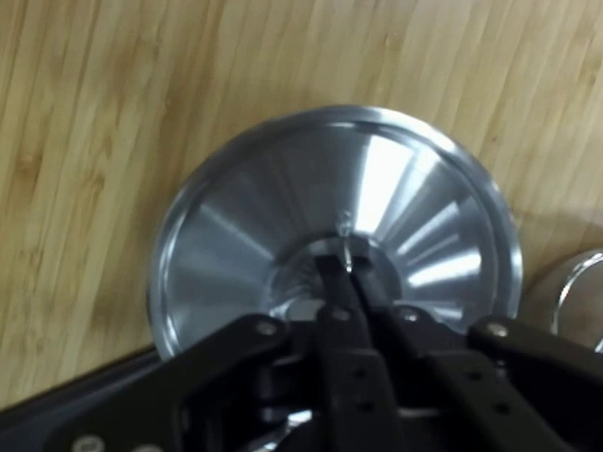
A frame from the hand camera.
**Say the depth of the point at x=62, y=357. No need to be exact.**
21 cm from the camera.

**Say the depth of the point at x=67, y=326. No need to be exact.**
20 cm from the camera.

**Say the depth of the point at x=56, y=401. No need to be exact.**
21 cm from the camera.

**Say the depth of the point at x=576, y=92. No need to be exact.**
23 cm from the camera.

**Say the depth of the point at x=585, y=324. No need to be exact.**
20 cm from the camera.

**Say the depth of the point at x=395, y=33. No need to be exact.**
21 cm from the camera.

